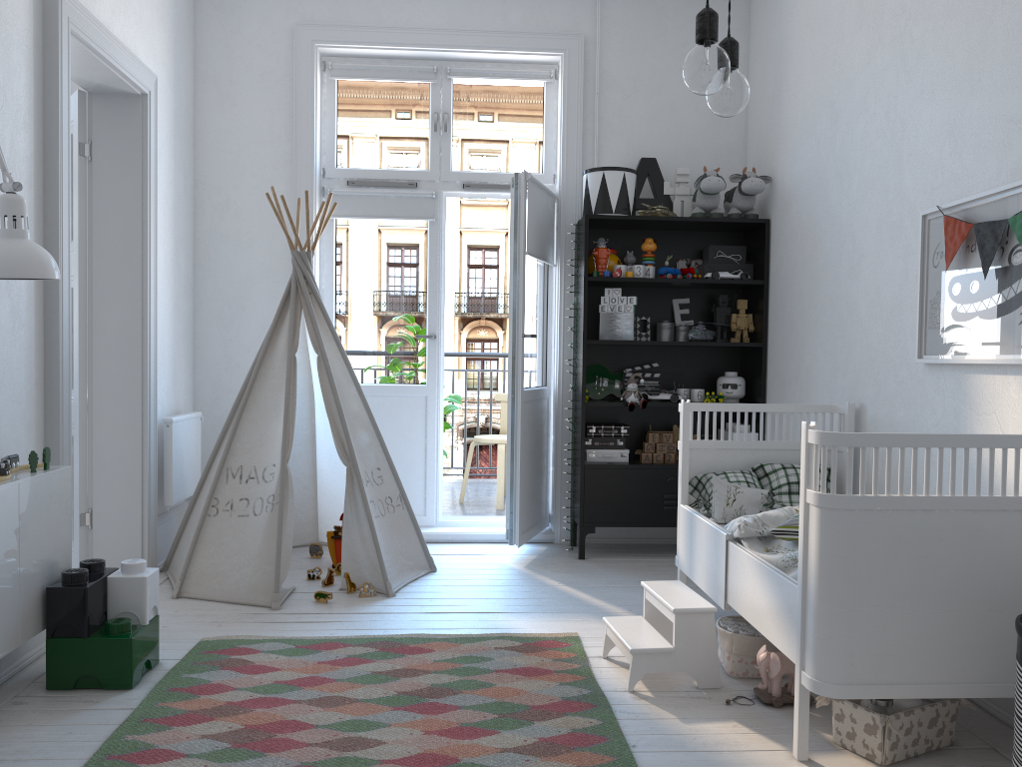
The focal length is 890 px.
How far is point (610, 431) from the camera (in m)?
4.469
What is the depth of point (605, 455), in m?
4.472
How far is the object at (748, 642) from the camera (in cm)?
282.7
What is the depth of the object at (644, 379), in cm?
458.0
